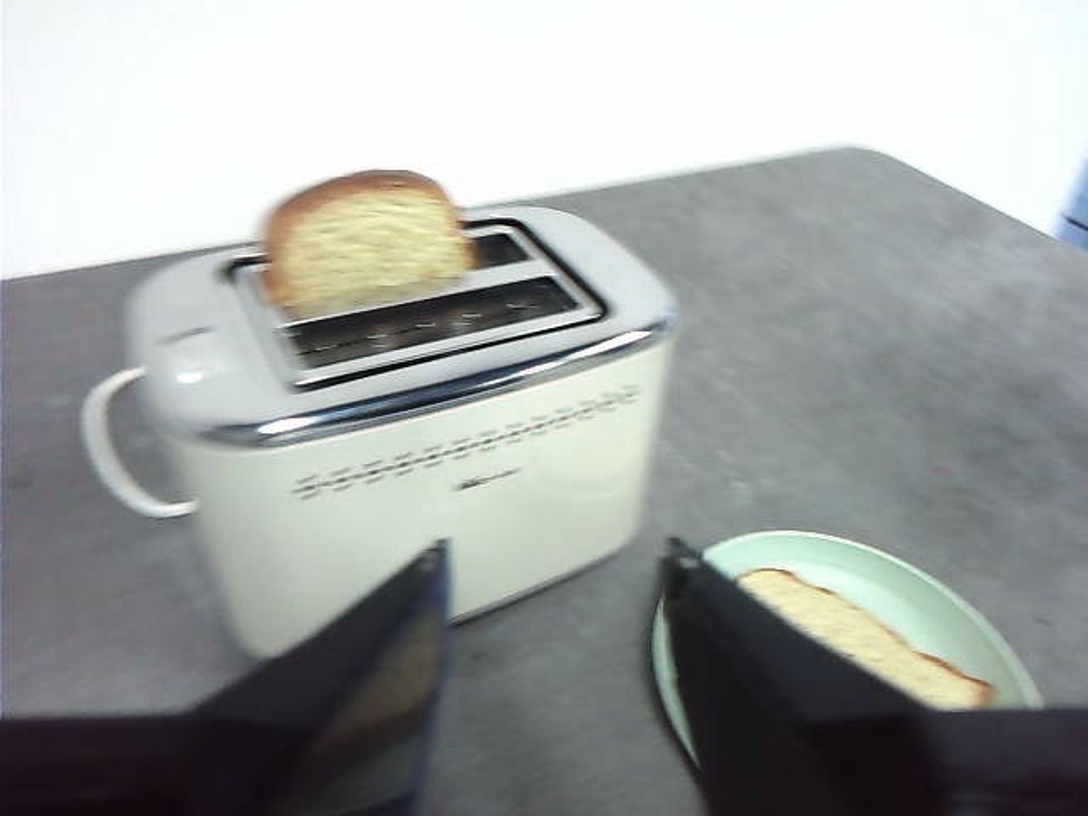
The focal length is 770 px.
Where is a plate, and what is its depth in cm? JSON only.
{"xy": [893, 590], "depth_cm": 48.1}
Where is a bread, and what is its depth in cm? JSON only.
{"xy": [364, 237], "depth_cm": 37.9}
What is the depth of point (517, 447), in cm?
36.7
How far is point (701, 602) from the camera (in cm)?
10.7
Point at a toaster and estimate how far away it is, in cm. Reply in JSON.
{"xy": [478, 415], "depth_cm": 34.2}
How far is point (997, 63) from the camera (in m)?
1.200
